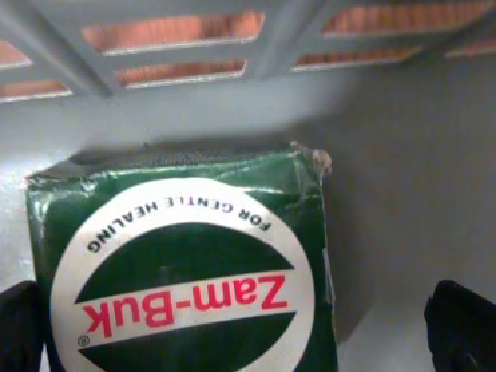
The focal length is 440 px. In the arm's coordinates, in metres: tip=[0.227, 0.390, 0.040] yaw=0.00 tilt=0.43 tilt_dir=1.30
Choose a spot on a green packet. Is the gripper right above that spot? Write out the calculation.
Green packet: at (157, 262)
Going straight down, the gripper lands at: (228, 308)
Gap right in the picture ≈ -0.015 m
Gap up in the picture ≈ 0.012 m
Picture right, in the arm's axes = (cos(yaw), sin(yaw)) = (cos(0.00), sin(0.00)) = (1.000, 0.000)
Picture up, in the arm's axes = (-sin(yaw), cos(yaw)) = (0.000, 1.000)
Move = gap right * picture right + gap up * picture up = -0.015 * (1.000, 0.000) + 0.012 * (0.000, 1.000) = (-0.015, 0.012) m
Goal = tip + move = (0.227, 0.390) + (-0.015, 0.012) = (0.212, 0.402) m
Distance to move = sqrt((-0.015)^2 + 0.012^2) = 0.019 m
Lined up (within 0.02 m)? 0.019 < 0.02, so yes
